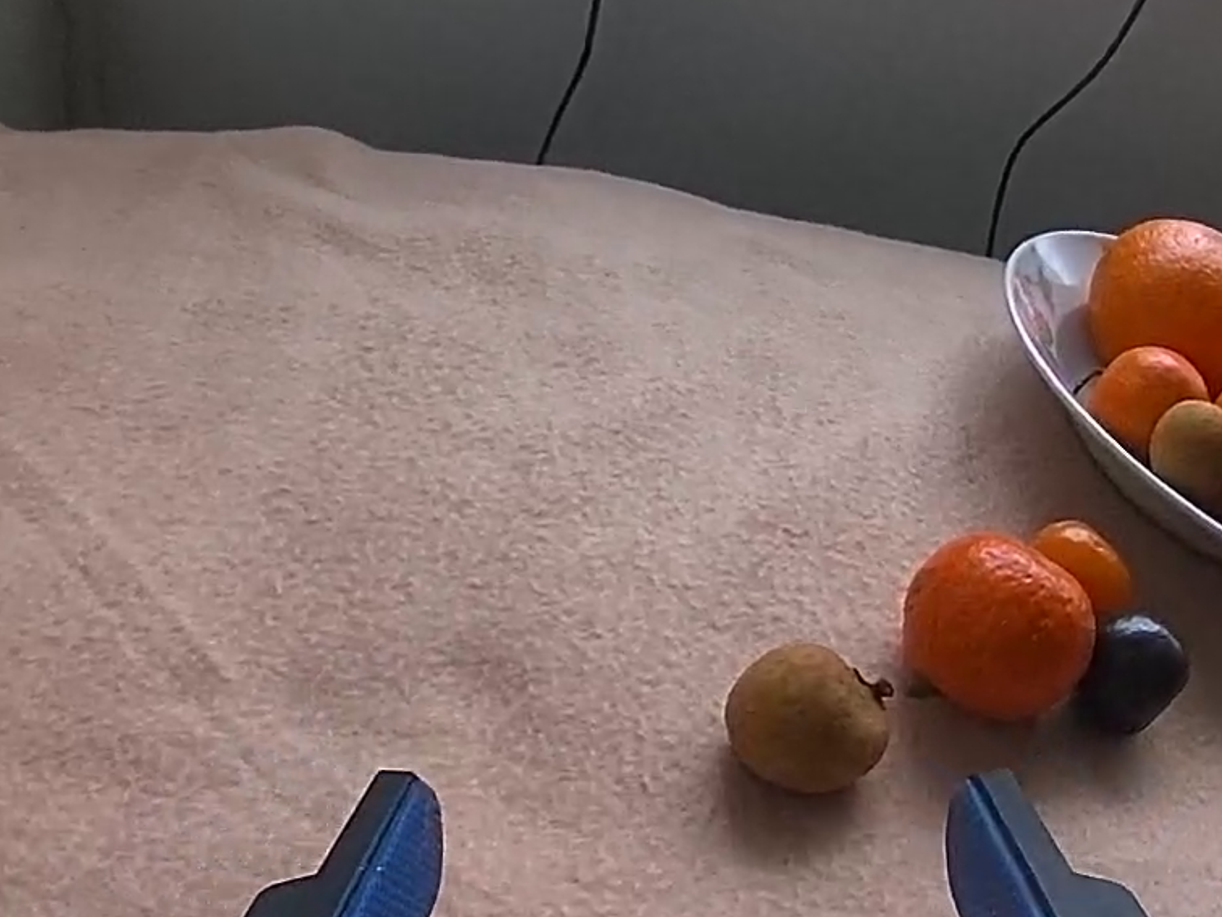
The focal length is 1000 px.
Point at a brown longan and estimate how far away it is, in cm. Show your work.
Position in the image: (809, 718)
Edges: (736, 681), (878, 762)
Apparent span = √((878 - 736)² + (762 - 681)²) = 163 px
Physical span ≈ 3.0 cm
Distance = focal length · physical span / apparent span = 1000 · 3.0 / 163 = 18.4 cm
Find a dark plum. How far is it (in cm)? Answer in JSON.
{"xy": [1132, 673], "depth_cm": 19.6}
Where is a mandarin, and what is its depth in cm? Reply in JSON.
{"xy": [999, 625], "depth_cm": 18.5}
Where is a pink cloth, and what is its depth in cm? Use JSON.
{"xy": [151, 508], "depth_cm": 18.8}
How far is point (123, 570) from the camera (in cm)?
17.5
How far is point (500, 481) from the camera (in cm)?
21.8
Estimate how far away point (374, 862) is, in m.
0.094
